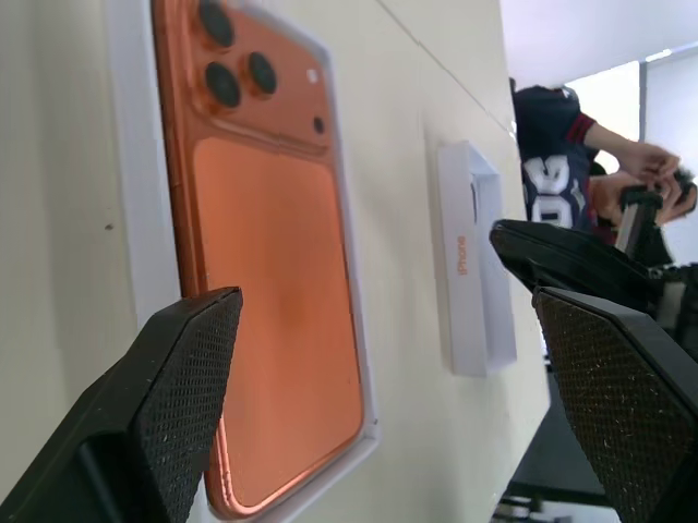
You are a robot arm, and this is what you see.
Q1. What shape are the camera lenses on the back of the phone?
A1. Round

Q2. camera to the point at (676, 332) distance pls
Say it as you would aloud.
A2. Sixteen centimetres.

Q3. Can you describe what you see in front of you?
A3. An orange phone with its back facing up sits in an open white box on a pale tabletop, between two black gripper fingers. Another open white box lies farther along the table. In the background, a person in a dark jersey is holding a black device.

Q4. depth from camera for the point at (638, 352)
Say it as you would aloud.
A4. Seven centimetres.

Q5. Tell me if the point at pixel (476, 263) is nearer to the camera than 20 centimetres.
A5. No.

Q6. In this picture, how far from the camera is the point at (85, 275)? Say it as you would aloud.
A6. Eleven centimetres.

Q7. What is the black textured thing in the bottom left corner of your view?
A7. It is one of the gripper's fingers.

